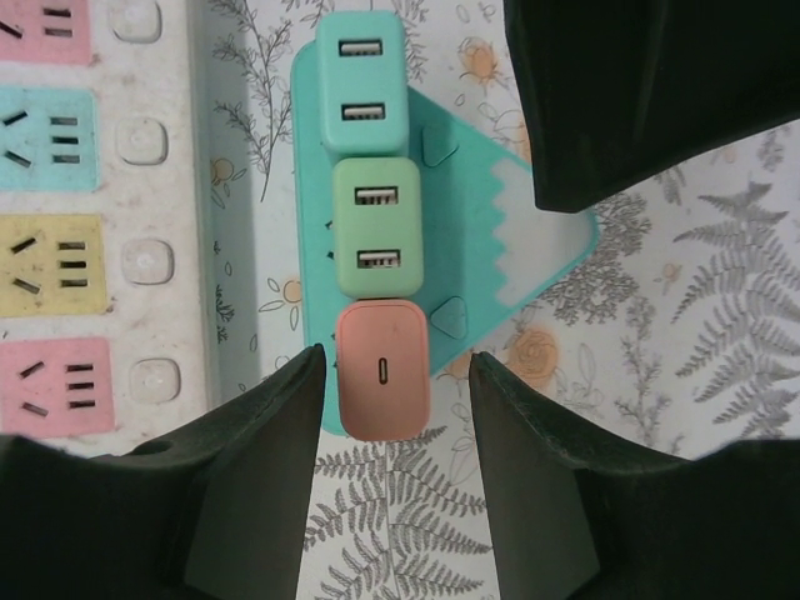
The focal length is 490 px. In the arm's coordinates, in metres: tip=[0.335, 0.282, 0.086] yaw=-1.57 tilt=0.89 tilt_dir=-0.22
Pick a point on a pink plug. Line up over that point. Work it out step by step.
Pink plug: at (384, 370)
Going straight down, the gripper lands at: (396, 361)
Error right in the picture ≈ -0.005 m
Error up in the picture ≈ -0.003 m
Picture right, in the arm's axes = (cos(yaw), sin(yaw)) = (cos(-1.57), sin(-1.57)) = (0.001, -1.000)
Picture up, in the arm's axes = (-sin(yaw), cos(yaw)) = (1.000, 0.001)
Move = error right * picture right + error up * picture up = -0.005 * (0.001, -1.000) + (-0.003) * (1.000, 0.001) = (-0.003, 0.005) m
New position = tip + move = (0.335, 0.282) + (-0.003, 0.005) = (0.332, 0.287) m
Length of the move = sqrt((-0.003)^2 + 0.005^2) = 0.006 m
Lined up already (within 0.02 m)? 0.006 < 0.02, so yes
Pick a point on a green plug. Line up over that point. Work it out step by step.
Green plug: at (378, 228)
Going straight down, the gripper lands at: (396, 361)
Error right in the picture ≈ -0.008 m
Error up in the picture ≈ 0.039 m
Picture right, in the arm's axes = (cos(yaw), sin(yaw)) = (cos(-1.57), sin(-1.57)) = (0.001, -1.000)
Picture up, in the arm's axes = (-sin(yaw), cos(yaw)) = (1.000, 0.001)
Move = error right * picture right + error up * picture up = -0.008 * (0.001, -1.000) + 0.039 * (1.000, 0.001) = (0.039, 0.008) m
New position = tip + move = (0.335, 0.282) + (0.039, 0.008) = (0.374, 0.290) m
Length of the move = sqrt(0.039^2 + 0.008^2) = 0.040 m
Lined up already (within 0.02 m)? 0.040 >= 0.02, so no
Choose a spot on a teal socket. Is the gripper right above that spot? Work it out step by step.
Teal socket: at (469, 225)
Going straight down, the gripper lands at: (396, 361)
Error right in the picture ≈ 0.036 m
Error up in the picture ≈ 0.047 m
Picture right, in the arm's axes = (cos(yaw), sin(yaw)) = (cos(-1.57), sin(-1.57)) = (0.001, -1.000)
Picture up, in the arm's axes = (-sin(yaw), cos(yaw)) = (1.000, 0.001)
Move = error right * picture right + error up * picture up = 0.036 * (0.001, -1.000) + 0.047 * (1.000, 0.001) = (0.047, -0.036) m
New position = tip + move = (0.335, 0.282) + (0.047, -0.036) = (0.382, 0.246) m
Length of the move = sqrt(0.047^2 + (-0.036)^2) = 0.059 m
Lined up (within 0.02 m)? 0.059 >= 0.02, so no
